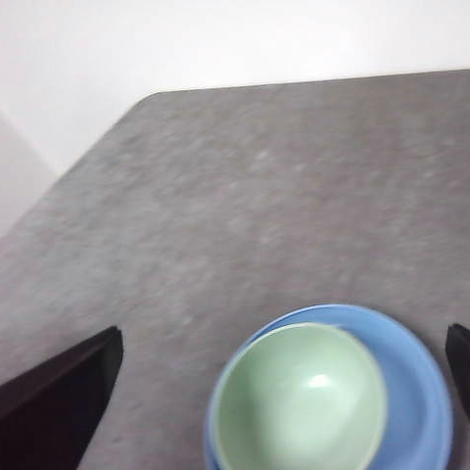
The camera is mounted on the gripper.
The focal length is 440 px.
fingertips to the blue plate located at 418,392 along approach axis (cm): 18
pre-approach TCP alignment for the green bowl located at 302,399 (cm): right by 2, down by 21
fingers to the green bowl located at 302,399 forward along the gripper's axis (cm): 21
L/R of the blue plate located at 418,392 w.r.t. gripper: right
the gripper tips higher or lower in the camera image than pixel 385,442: higher
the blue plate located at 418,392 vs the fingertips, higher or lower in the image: lower
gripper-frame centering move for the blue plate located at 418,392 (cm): right by 11, down by 18
